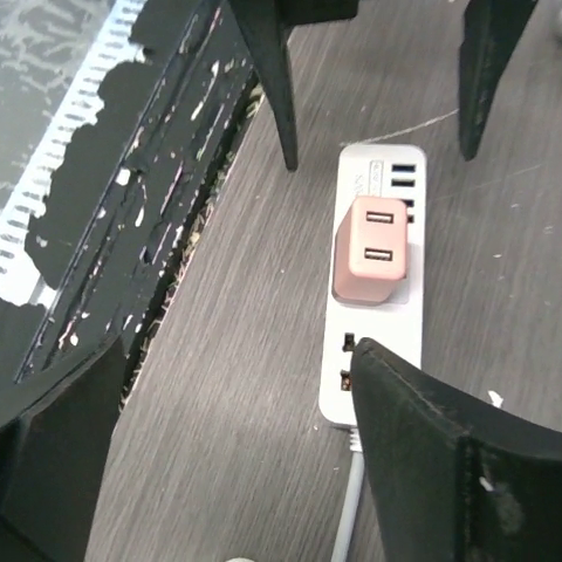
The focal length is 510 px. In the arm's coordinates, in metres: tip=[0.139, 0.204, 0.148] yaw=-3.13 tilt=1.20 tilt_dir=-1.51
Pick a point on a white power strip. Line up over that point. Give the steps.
White power strip: pixel (391, 316)
Spot straight below the gripper: (264, 399)
Offset right in the picture ≈ 0.067 m
Offset up in the picture ≈ 0.036 m
Picture right, in the arm's axes = (cos(yaw), sin(yaw)) = (cos(-3.13), sin(-3.13)) = (-1.000, -0.012)
Picture up, in the arm's axes = (-sin(yaw), cos(yaw)) = (0.012, -1.000)
Move = offset right × picture right + offset up × picture up = 0.067 × (-1.000, -0.012) + 0.036 × (0.012, -1.000) = (-0.067, -0.037) m
Goal = tip + move = (0.139, 0.204) + (-0.067, -0.037) = (0.072, 0.167) m
Distance to move = √((-0.067)² + (-0.037)²) = 0.077 m
Already lined up (within 0.02 m)? 0.077 ≥ 0.02, so no
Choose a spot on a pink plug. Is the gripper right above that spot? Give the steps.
Pink plug: pixel (370, 248)
Spot straight below the gripper: (264, 399)
Offset right in the picture ≈ 0.052 m
Offset up in the picture ≈ 0.055 m
Picture right, in the arm's axes = (cos(yaw), sin(yaw)) = (cos(-3.13), sin(-3.13)) = (-1.000, -0.012)
Picture up, in the arm's axes = (-sin(yaw), cos(yaw)) = (0.012, -1.000)
Move = offset right × picture right + offset up × picture up = 0.052 × (-1.000, -0.012) + 0.055 × (0.012, -1.000) = (-0.051, -0.056) m
Goal = tip + move = (0.139, 0.204) + (-0.051, -0.056) = (0.088, 0.148) m
Distance to move = √((-0.051)² + (-0.056)²) = 0.076 m
Lined up (within 0.02 m)? 0.076 ≥ 0.02, so no
